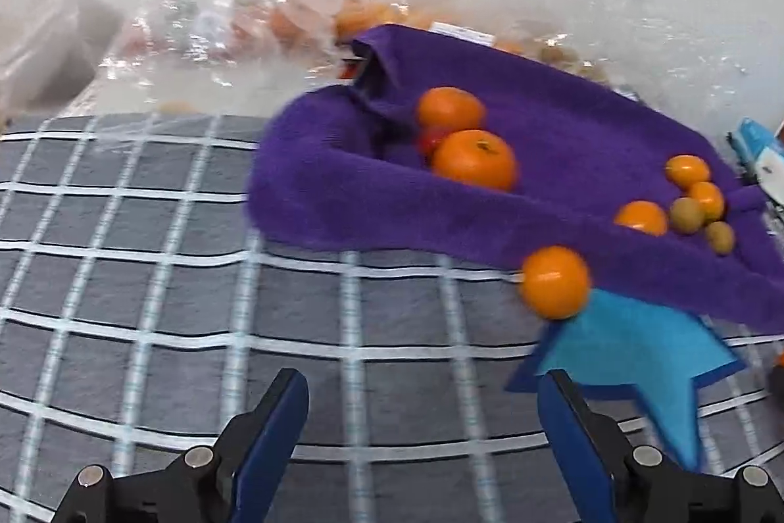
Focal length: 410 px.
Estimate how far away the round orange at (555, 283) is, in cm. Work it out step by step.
Actual size ≈ 3.1 cm
Endpoints: (550, 319), (561, 247)
Apparent size = √((561 − 550)² + (319 − 247)²) = 73 px
Distance from the camera = focal length × actual size / apparent size = 410 × 3.1 / 73 = 17.4 cm
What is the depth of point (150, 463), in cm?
10.0
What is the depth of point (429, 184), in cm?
16.0
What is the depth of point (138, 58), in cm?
18.9
